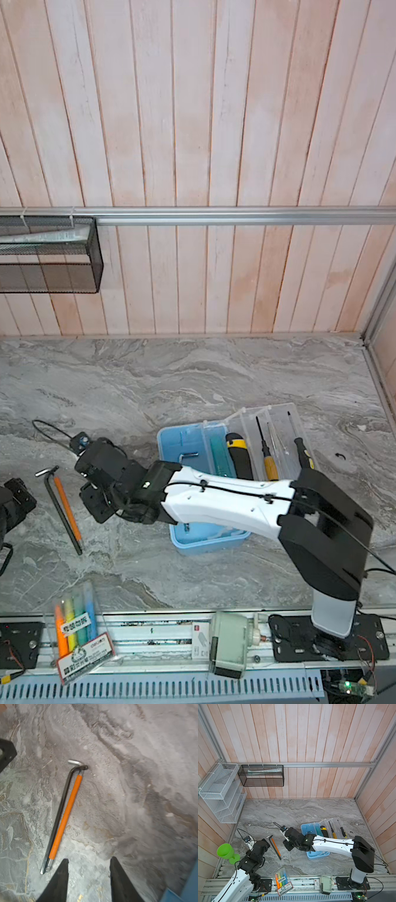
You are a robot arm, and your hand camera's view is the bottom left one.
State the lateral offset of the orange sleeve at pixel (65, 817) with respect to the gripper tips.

Probably 39 mm to the left.

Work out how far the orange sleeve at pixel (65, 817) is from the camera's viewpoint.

212 mm from the camera.

